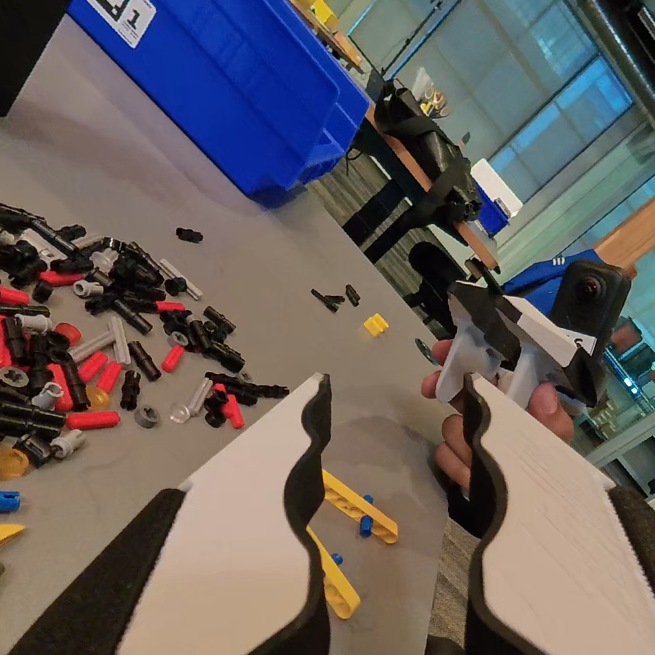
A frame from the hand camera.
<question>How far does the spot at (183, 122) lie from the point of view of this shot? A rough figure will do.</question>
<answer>43 cm</answer>
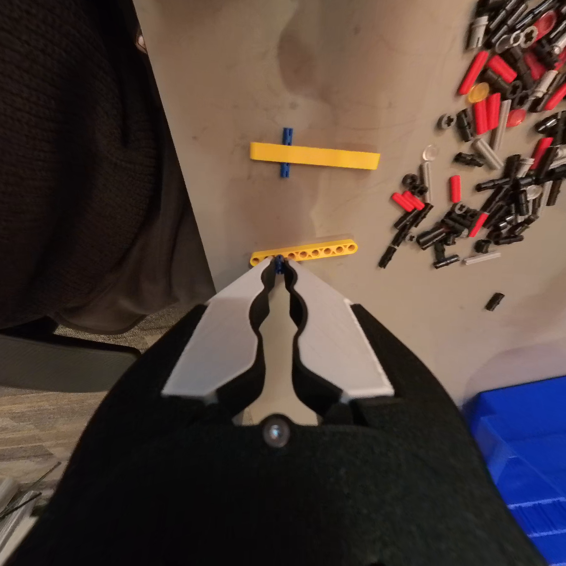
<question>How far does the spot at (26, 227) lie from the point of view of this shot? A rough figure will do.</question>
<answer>15 cm</answer>
